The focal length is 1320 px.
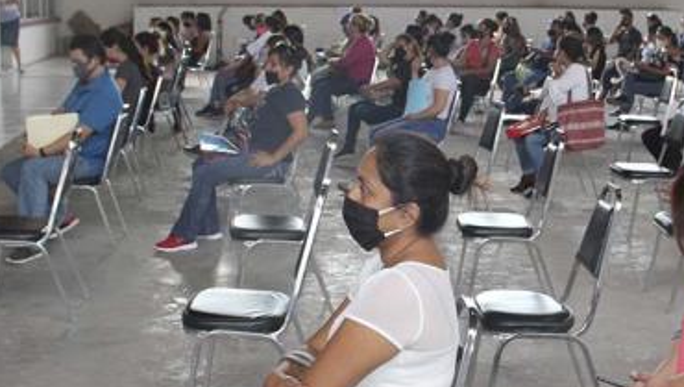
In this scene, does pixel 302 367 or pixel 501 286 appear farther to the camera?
pixel 501 286

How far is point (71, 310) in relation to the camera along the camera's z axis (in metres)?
5.75

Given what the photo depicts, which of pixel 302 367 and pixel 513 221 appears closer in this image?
pixel 302 367

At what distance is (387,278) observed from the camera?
2436 millimetres

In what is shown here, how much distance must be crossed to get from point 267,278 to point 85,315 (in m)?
1.06

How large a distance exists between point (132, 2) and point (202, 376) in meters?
19.5

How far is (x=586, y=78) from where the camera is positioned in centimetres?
896

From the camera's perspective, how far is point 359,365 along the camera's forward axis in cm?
237

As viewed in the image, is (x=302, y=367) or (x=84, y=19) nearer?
(x=302, y=367)

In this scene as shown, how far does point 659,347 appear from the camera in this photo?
5.26 m

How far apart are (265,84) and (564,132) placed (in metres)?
3.14

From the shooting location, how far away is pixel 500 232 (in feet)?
18.0

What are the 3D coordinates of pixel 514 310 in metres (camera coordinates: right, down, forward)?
(0.53, 0.36, 4.07)

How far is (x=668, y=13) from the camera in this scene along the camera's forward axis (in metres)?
23.8

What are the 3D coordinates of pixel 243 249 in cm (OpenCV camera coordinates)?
(-43, 24, 586)

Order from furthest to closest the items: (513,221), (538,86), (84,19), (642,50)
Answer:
(84,19) → (642,50) → (538,86) → (513,221)

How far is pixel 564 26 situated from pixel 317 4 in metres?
9.33

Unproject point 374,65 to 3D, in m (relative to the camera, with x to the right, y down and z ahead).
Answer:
(0.32, -1.24, 13.00)

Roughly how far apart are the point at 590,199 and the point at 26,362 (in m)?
4.87

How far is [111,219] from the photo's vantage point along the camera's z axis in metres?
8.13

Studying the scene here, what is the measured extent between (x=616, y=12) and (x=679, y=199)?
2165 cm

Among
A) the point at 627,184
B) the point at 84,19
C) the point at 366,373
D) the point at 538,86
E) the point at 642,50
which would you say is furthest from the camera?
the point at 84,19

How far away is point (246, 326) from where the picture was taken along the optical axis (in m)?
3.93
